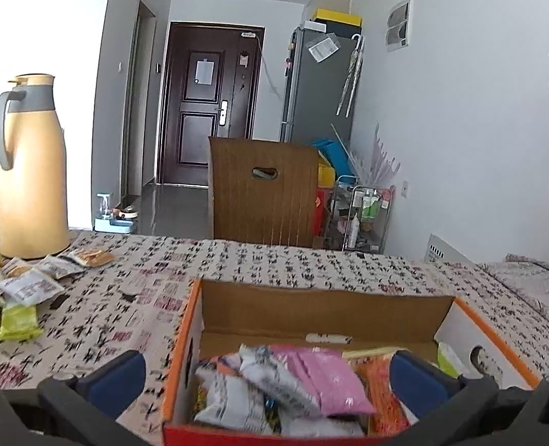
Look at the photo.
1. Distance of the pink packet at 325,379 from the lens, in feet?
The depth of the pink packet at 325,379 is 1.0 ft.
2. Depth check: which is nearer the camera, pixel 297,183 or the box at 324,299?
The nearer to the camera, of pixel 297,183 and the box at 324,299, is the box at 324,299.
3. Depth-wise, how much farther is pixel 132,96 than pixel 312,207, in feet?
The difference in camera distance, pixel 132,96 minus pixel 312,207, is 7.6 ft.
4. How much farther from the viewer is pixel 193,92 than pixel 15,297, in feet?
The range offset of pixel 193,92 beyond pixel 15,297 is 13.7 ft.
